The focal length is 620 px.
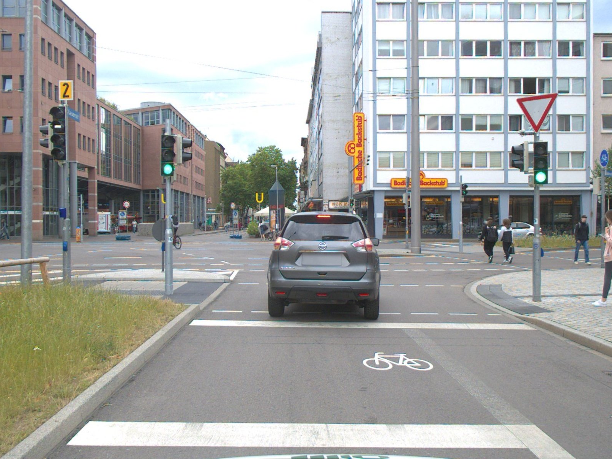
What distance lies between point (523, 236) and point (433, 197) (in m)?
19.6

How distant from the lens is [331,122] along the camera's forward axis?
63.1 meters

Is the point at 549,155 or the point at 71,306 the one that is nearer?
the point at 71,306

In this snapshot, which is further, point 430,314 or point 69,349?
point 430,314

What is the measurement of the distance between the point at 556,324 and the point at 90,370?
675cm

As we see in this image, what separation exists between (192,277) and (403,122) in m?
36.2

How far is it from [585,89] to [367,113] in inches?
685

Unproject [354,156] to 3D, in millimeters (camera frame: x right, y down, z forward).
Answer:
(4016, -5769, 51034)

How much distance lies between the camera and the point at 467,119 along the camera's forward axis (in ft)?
177

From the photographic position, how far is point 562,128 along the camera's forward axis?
4933 centimetres

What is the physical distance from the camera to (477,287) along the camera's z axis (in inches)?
605

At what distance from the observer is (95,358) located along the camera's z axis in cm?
623

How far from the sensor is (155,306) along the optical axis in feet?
30.2

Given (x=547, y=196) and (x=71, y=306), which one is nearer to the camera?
(x=71, y=306)

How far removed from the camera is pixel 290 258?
360 inches

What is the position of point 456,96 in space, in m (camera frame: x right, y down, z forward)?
(11.91, -10.03, 48.93)

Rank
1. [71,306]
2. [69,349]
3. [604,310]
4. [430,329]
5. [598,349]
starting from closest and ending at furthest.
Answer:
[69,349] → [71,306] → [598,349] → [430,329] → [604,310]

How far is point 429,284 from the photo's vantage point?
16005 millimetres

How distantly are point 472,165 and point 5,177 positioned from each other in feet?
126

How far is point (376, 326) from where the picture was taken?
941 centimetres

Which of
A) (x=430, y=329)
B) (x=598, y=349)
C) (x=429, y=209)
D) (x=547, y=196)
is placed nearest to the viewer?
(x=598, y=349)

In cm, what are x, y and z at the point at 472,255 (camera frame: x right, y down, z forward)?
(763, 115, 2825)

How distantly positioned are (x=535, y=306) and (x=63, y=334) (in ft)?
28.2
